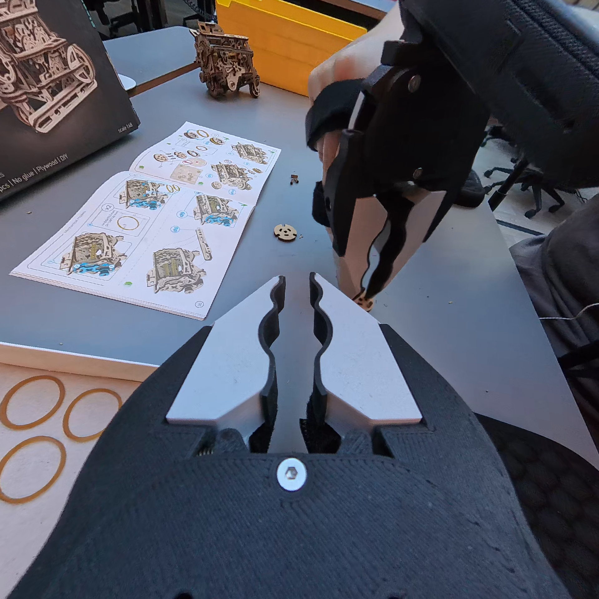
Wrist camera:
<question>i need the depth for the open instruction booklet near (155,220)
(in cm)</question>
<answer>~23.6cm</answer>
<question>Depth difference? the spot at pixel (134,85) vs. the notched wooden disc near (284,232). (in cm)</question>
<answer>~12.3cm</answer>
<question>Which of these is closer to the viewer: the spot at pixel (435,65) or the spot at pixel (296,329)?</question>
<answer>The spot at pixel (435,65)</answer>
<question>whats closer to the camera the spot at pixel (1,436) or the spot at pixel (594,190)</question>
<answer>The spot at pixel (1,436)</answer>
